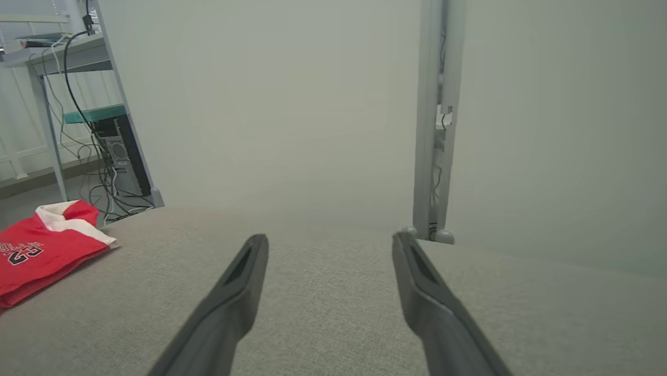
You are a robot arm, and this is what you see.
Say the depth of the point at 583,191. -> 530 millimetres.
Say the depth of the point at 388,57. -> 609 millimetres.
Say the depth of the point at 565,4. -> 471 millimetres.
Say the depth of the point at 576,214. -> 545 millimetres.
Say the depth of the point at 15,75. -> 1903 millimetres.
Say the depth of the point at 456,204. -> 644 millimetres.
